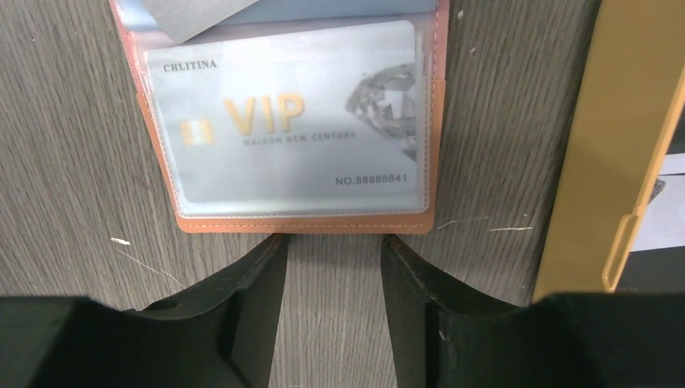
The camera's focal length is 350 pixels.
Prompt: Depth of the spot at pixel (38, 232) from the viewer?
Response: around 15.7 cm

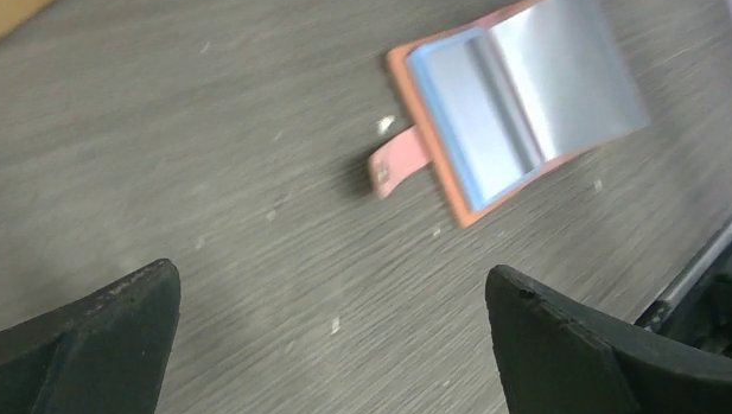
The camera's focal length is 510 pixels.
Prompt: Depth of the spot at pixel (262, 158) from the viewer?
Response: around 22.7 cm

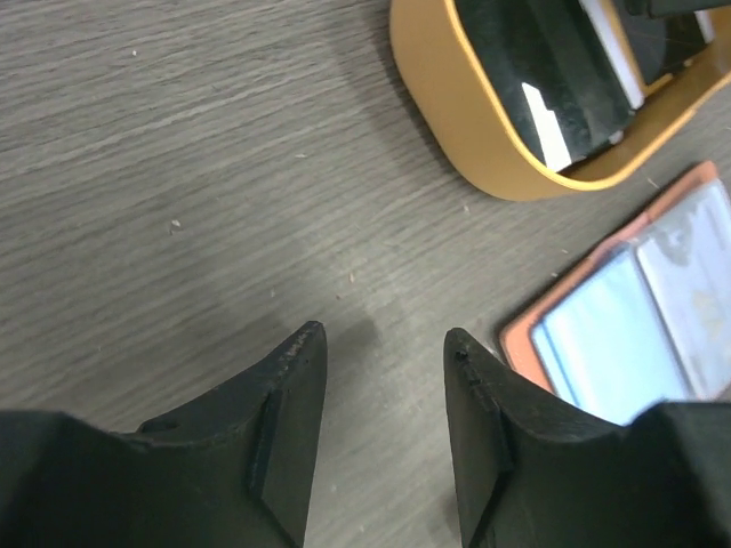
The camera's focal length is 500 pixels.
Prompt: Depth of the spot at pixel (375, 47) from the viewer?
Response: around 17.3 cm

